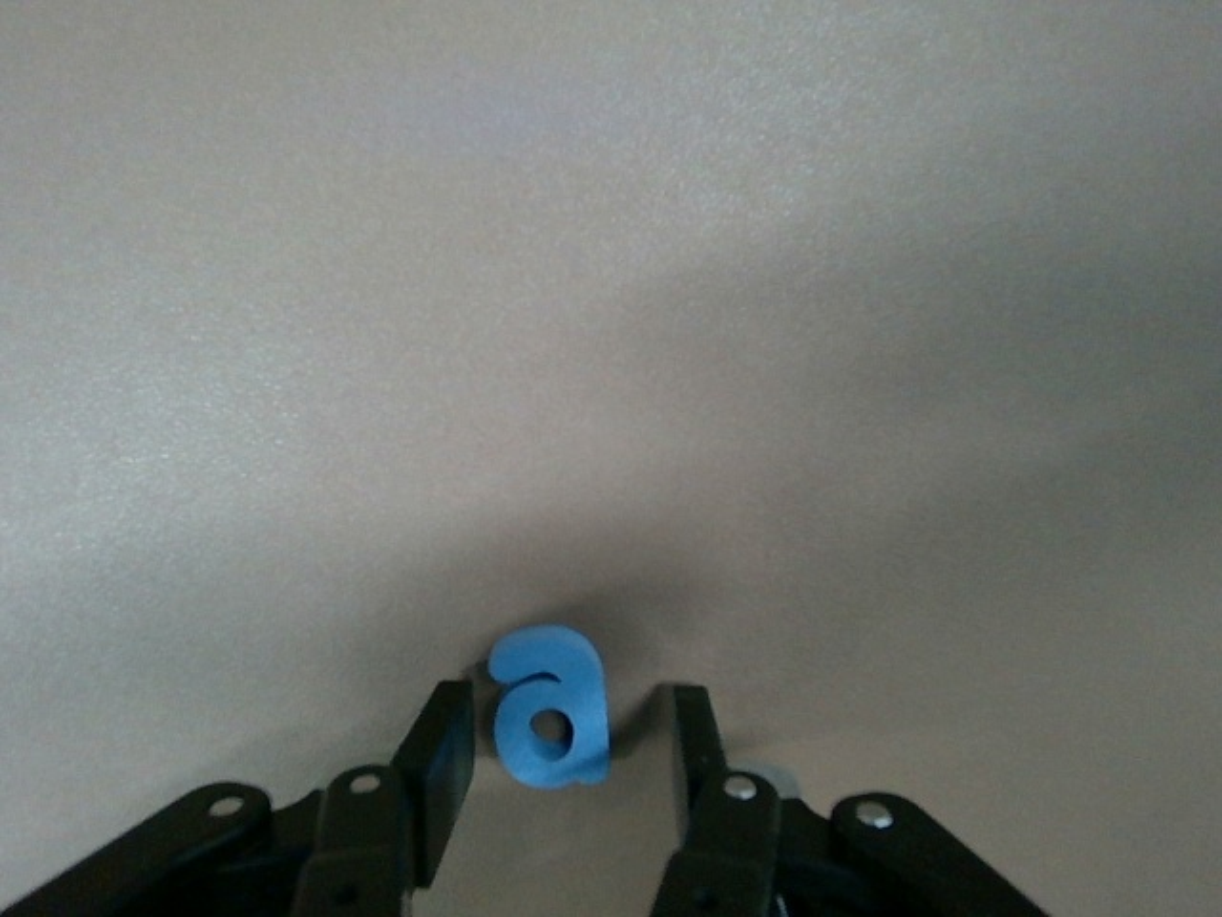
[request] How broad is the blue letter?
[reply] approximately 2cm
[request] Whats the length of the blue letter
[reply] approximately 3cm
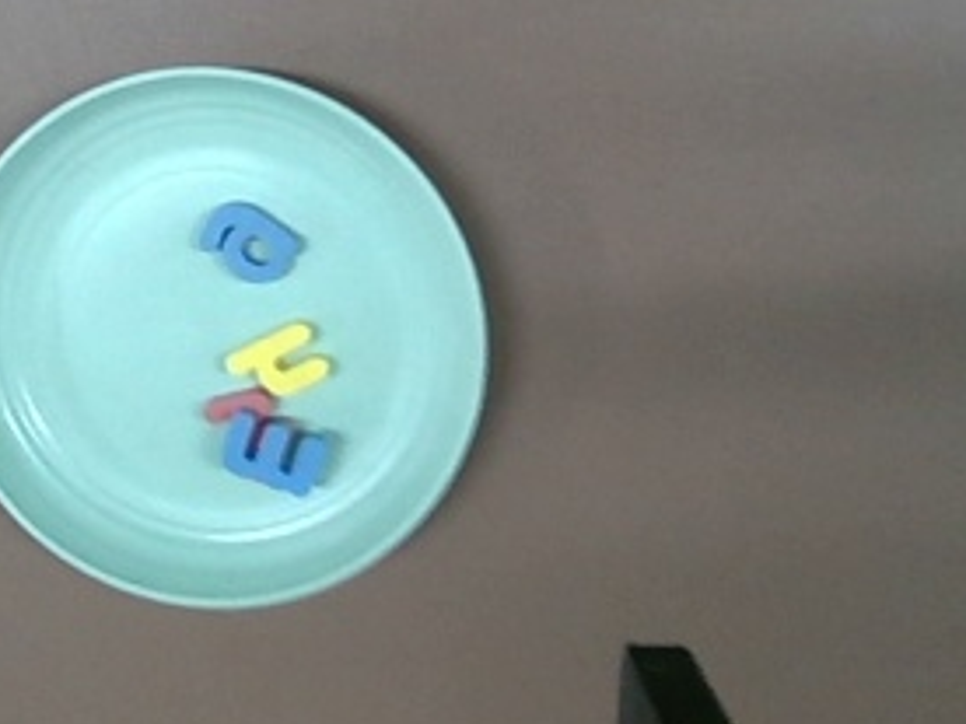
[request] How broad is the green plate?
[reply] approximately 20cm
